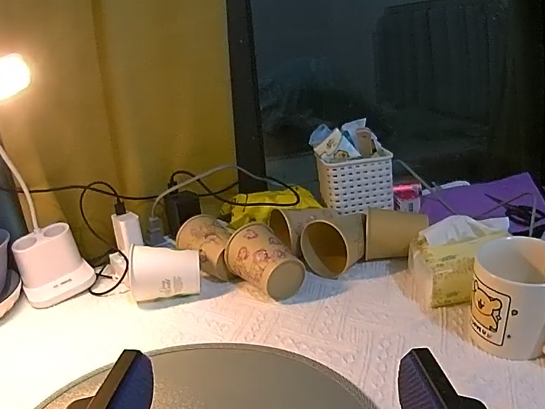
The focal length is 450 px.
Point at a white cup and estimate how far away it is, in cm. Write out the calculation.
Position in the image: (158, 270)
Edge pixels: (128, 273), (200, 273)
Span in pixels = 200 − 128 = 72 px
Real span ≈ 8.6 cm
Distance = focal length × real span / span in pixels = 450 × 8.6 / 72 = 53.8 cm
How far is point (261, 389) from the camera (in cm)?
37.6
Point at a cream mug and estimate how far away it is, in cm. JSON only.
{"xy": [520, 290], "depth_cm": 33.5}
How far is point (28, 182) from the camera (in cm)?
54.9
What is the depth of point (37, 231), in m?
0.571
